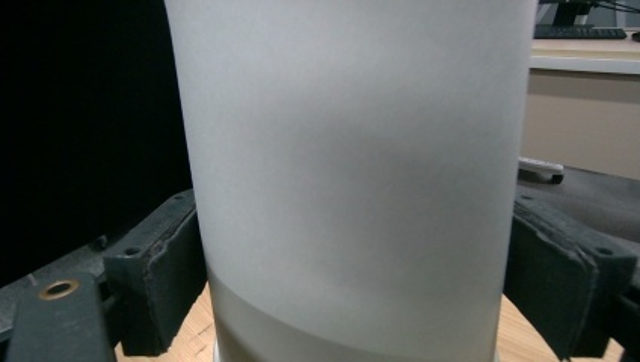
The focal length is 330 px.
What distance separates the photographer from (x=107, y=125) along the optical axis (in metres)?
1.126

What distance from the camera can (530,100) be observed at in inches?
47.53

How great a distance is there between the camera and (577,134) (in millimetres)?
1164

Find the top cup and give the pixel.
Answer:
[350, 174]

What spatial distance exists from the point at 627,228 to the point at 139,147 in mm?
1959

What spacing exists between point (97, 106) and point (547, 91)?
1.560 metres

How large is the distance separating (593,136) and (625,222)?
506 mm

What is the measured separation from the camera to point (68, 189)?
3.587 feet

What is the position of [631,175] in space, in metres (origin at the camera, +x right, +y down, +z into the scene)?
(1.076, -0.021, 1.119)

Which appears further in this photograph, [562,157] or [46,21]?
[562,157]

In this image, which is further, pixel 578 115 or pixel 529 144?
pixel 529 144

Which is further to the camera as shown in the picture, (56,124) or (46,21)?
(56,124)

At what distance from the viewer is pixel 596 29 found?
49.92 inches

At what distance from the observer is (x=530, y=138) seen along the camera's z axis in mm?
1262

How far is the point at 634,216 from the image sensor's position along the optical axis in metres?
1.381

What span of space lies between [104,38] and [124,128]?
30.0 centimetres

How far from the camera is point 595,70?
104.5 centimetres

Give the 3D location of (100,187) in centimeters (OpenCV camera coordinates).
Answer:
(-78.2, 2.1, 116.7)
